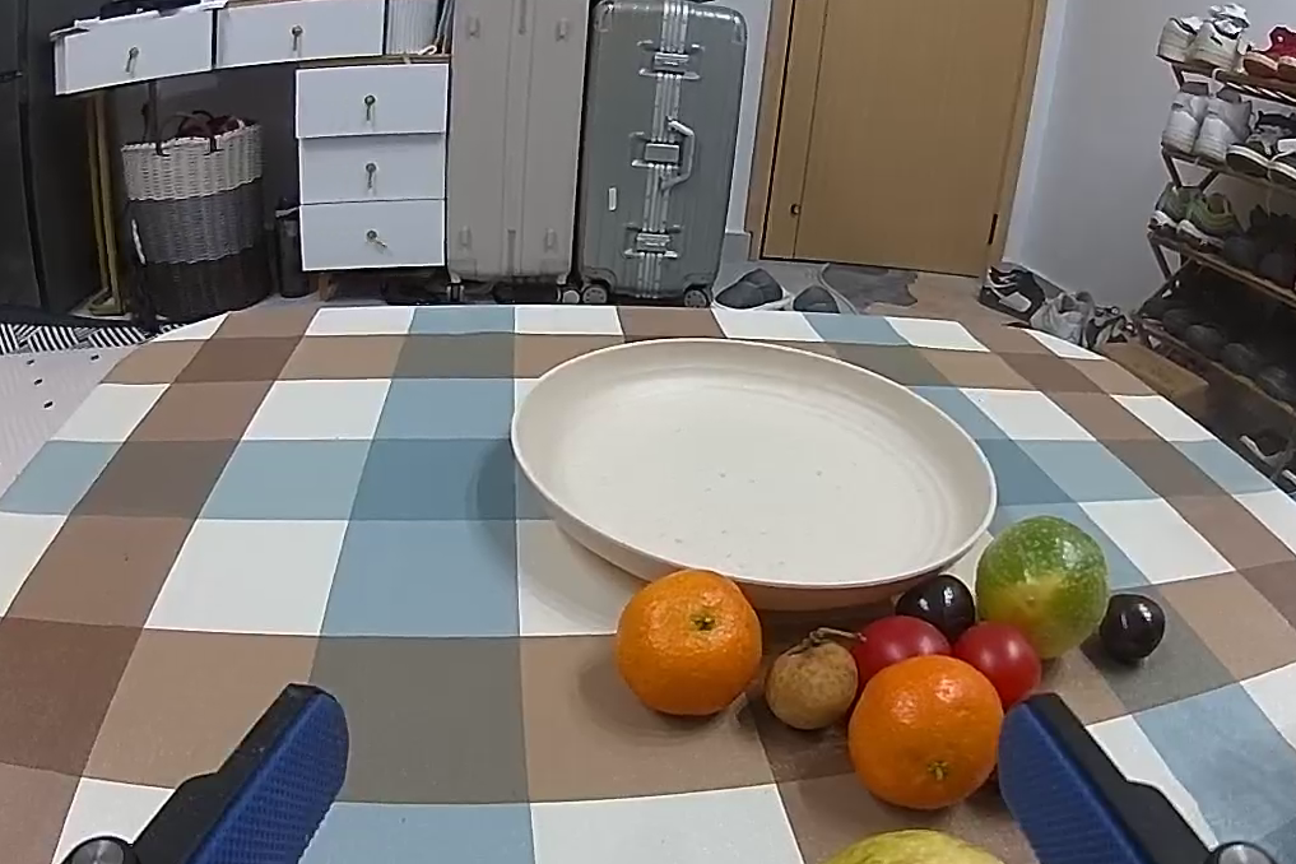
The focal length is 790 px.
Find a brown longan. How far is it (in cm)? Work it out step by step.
Pixel: (812, 682)
Opposite edges: (763, 696), (858, 677)
Size in pixels = √((858 − 763)² + (696 − 677)²) = 97 px
True size ≈ 2.7 cm
Distance from the camera = focal length × true size / size in pixels = 790 × 2.7 / 97 = 22.0 cm
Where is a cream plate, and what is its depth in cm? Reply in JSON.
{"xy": [758, 465], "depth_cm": 34.1}
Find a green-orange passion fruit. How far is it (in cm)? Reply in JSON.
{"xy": [1041, 586], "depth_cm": 22.2}
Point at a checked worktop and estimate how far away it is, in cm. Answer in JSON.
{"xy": [389, 561], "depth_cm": 26.5}
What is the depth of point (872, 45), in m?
2.06
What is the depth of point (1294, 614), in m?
0.28
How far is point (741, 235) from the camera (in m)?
2.31
